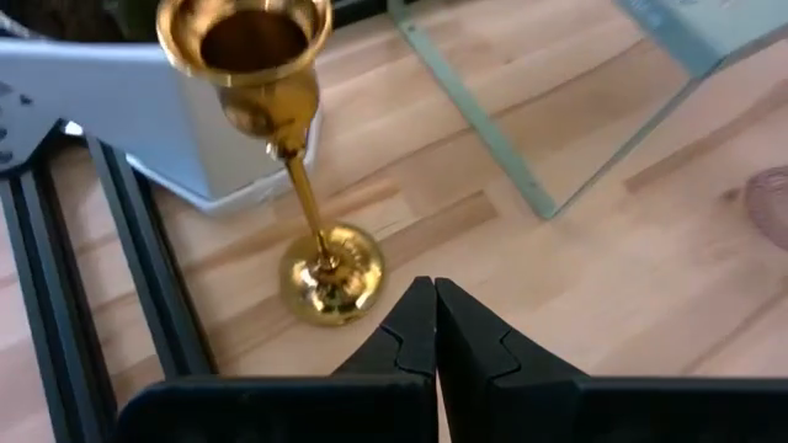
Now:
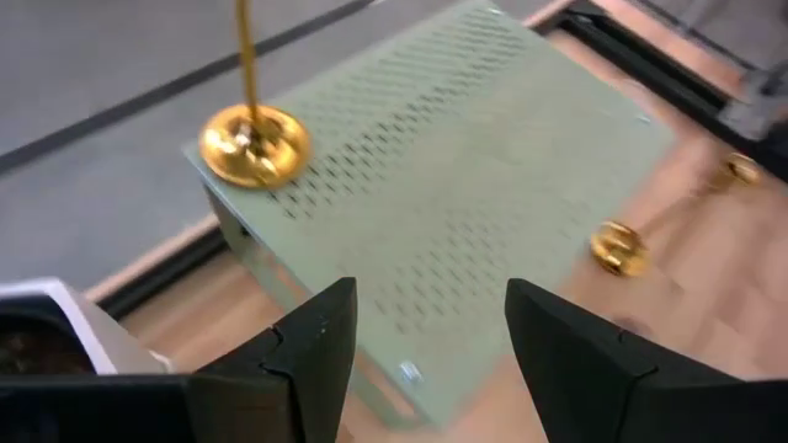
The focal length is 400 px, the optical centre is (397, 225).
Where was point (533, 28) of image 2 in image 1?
out of view
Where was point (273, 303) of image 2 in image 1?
[443, 37]
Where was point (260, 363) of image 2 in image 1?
on the gripper
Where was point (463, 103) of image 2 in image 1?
out of view
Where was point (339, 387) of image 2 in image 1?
on the gripper
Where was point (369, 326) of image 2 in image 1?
out of view
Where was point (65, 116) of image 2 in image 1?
out of view
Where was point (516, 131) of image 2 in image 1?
out of view
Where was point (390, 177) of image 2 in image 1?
out of view
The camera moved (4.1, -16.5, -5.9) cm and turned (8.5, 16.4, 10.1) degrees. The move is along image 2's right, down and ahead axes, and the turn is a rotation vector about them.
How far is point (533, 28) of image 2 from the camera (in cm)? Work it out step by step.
Match in image 1: out of view, so can't triangulate
Estimated depth: about 61.5 cm
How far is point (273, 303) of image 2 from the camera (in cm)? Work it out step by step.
Match in image 1: (443, 37)
Lens distortion: small
Corrected for the turn = (443, 37) rotated by (-8.5, -16.4, -10.1) degrees = (301, 108)
Disparity in y = 108 - 303 = -195 px
Pixels from centre = 108 - 225 = -117 px
Depth = (focal length * move down - pixels from centre * move ahead) / disparity = (400 * (-16.5) - (-117) * (-5.9)) / (-195) = (-6600 - 690.3) / (-195) = -7290.3 / (-195) = 37.4 cm
